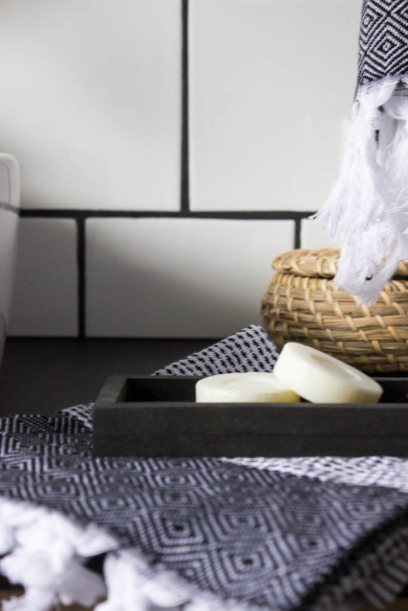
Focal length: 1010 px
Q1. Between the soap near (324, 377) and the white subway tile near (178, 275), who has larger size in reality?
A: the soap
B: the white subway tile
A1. B

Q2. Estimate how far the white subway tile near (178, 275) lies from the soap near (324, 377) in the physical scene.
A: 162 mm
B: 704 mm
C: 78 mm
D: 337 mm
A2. D

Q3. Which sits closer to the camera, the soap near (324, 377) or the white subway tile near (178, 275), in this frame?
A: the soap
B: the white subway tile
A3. A

